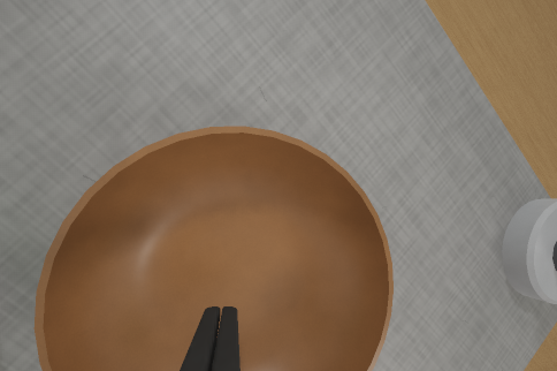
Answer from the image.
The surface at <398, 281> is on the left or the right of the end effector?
Right.

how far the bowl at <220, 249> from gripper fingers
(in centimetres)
Approx. 4.8 centimetres.

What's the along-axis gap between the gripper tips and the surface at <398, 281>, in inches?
Approx. 2.6 inches.

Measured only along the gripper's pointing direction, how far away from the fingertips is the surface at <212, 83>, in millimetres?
Approx. 84 millimetres.

